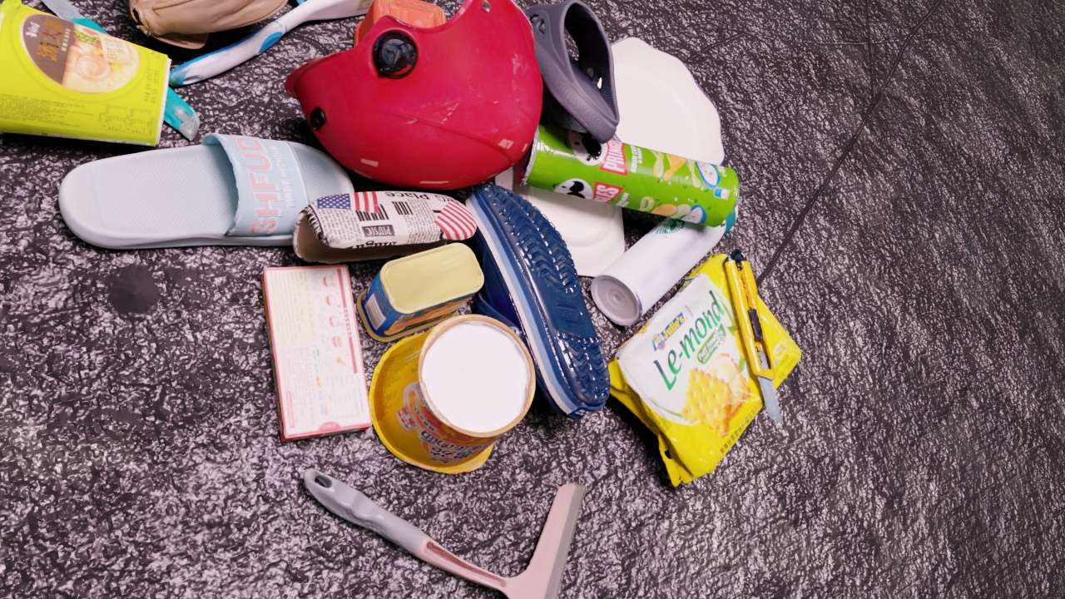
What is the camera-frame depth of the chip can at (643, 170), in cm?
82.3
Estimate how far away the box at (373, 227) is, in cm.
70.5
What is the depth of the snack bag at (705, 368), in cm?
84.5
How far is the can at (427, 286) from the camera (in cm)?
72.3
